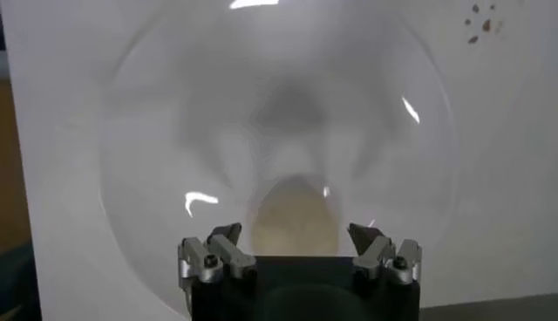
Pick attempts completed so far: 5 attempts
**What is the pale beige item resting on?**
It is resting on a white plate.

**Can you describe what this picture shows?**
A dark gripper with metal-jointed fingers is above a shiny white dish holding a pale beige, rounded item, with a few small brown marks on the white surface at the top right.

**Check: the spot at (180,95) nearer than 100mm to camera?**
No

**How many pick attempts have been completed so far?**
5 attempts have been completed so far.

**Depth estimate for the spot at (294,218), please.**
Roughly 279mm from the viewpoint.

**Range to the spot at (523,173)?**
The depth is 294mm.

**What's the depth of the spot at (29,92) in this frame?**
I'd estimate 252mm.

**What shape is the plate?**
The plate is round.

